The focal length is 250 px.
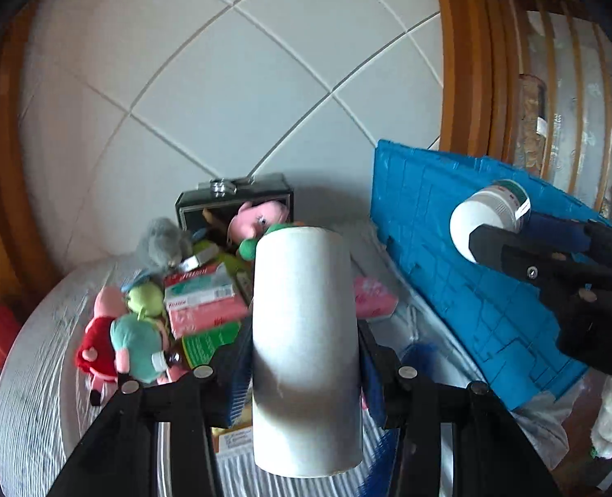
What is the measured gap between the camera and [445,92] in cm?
65.0

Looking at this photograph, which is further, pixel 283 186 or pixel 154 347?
pixel 283 186

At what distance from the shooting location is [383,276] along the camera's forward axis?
1.797ft

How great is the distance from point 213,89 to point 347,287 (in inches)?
25.59

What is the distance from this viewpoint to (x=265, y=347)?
0.091 meters

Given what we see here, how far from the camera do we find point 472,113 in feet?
2.203

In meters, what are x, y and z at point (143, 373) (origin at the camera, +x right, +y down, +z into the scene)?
(-0.230, 0.175, 0.269)

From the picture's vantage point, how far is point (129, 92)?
0.435 meters

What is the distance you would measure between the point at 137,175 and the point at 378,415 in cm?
72.9

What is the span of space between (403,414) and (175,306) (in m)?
0.327

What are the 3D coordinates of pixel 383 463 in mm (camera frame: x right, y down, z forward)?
(96, 258, 211)

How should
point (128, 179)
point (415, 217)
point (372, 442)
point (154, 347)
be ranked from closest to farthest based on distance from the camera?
point (372, 442), point (154, 347), point (415, 217), point (128, 179)

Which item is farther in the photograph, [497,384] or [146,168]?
[146,168]

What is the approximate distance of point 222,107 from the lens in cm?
55.5

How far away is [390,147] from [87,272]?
87.0 centimetres

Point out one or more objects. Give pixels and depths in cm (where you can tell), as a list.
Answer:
- blue plastic lid (458, 269): 31.8 cm
- plain white cylinder bottle (305, 342): 8.8 cm
- dark open case (238, 204)

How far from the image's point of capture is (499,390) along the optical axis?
0.239 meters

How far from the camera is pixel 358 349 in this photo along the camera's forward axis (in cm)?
9.9
